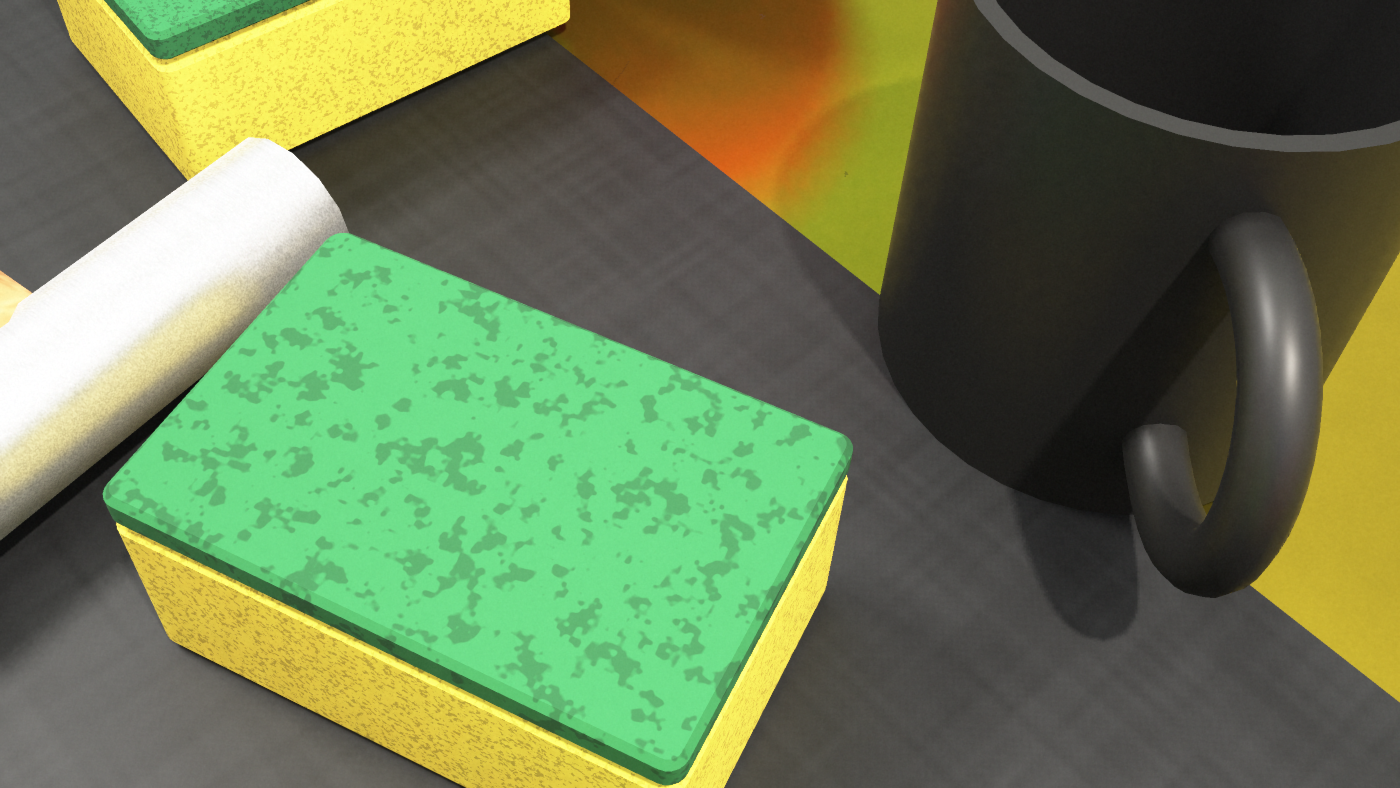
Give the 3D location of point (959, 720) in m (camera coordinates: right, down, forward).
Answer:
(0.039, 0.048, 0.230)

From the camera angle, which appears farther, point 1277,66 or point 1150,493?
point 1277,66

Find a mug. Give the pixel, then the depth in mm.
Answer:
[1129, 246], 208 mm

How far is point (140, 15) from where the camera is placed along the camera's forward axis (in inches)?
10.40

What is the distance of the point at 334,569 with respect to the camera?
0.646ft

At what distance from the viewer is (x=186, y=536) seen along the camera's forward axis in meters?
0.200

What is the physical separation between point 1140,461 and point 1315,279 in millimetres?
38

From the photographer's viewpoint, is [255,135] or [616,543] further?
[255,135]

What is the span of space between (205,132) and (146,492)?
3.92 inches

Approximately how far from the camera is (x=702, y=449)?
0.692 ft

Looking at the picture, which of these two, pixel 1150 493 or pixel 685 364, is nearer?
pixel 1150 493

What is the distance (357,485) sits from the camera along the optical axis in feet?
0.673

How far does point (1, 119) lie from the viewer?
30.1 cm

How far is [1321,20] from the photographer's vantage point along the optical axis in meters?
0.249

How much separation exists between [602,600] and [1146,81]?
0.480 ft

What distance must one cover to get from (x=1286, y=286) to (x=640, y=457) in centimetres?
8.5

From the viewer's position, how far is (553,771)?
0.199 meters

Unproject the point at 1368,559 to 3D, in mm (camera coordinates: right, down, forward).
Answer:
(109, 27, 253)
